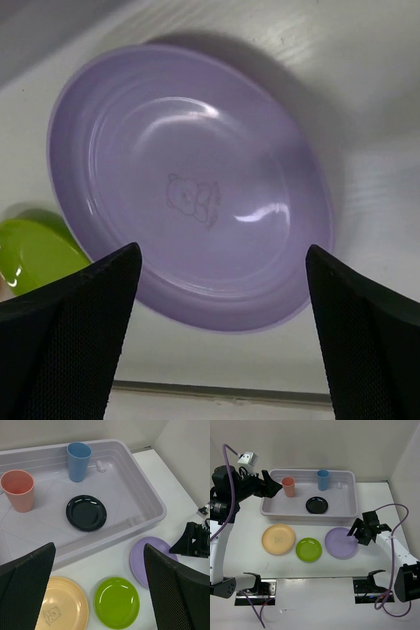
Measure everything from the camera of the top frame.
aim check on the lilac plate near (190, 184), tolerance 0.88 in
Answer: Nope
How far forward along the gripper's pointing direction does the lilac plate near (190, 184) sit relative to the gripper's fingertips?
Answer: 3.1 in
